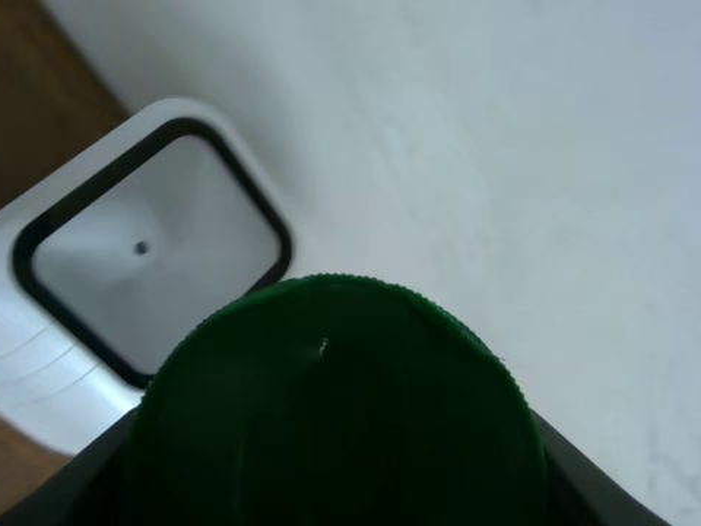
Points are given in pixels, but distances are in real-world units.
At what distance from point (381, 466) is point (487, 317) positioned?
192 millimetres

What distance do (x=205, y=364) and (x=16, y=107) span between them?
208mm

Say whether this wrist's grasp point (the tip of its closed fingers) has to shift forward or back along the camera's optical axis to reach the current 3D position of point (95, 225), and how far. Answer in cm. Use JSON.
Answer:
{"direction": "forward", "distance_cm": 6.0}

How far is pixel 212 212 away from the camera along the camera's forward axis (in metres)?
0.18

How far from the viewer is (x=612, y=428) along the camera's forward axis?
26.8 centimetres

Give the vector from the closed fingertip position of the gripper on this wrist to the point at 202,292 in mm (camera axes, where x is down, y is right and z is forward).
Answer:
(-23, -52, 84)

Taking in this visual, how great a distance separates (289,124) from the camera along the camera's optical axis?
0.714ft

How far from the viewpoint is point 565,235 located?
20.0 cm

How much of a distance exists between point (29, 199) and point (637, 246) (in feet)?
0.72

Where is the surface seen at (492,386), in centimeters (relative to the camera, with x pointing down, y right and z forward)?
(1.8, 2.1, 7.0)

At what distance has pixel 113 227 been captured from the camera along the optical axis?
158 millimetres

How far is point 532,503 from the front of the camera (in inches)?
2.47

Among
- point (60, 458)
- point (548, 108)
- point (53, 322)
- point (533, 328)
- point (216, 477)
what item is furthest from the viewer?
point (533, 328)

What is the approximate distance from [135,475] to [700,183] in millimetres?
190

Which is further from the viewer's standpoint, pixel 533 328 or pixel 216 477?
pixel 533 328

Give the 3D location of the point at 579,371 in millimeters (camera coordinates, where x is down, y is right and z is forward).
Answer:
(56, 117, 249)

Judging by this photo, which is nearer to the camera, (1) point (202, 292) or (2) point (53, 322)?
(2) point (53, 322)

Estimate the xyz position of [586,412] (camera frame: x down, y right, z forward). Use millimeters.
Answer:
(83, 130, 268)

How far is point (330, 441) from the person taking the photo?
70 mm

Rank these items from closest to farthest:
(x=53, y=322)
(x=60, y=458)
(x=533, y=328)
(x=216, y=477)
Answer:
(x=216, y=477)
(x=53, y=322)
(x=60, y=458)
(x=533, y=328)

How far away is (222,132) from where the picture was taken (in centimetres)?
18.2

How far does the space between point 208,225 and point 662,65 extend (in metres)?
0.16

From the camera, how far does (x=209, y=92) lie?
0.22 m

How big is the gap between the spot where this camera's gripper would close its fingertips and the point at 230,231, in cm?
10.9

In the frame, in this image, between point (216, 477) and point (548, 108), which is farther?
point (548, 108)

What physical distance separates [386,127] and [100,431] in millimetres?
159

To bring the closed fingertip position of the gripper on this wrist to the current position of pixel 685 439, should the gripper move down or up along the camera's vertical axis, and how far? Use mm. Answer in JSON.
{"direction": "down", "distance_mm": 56}
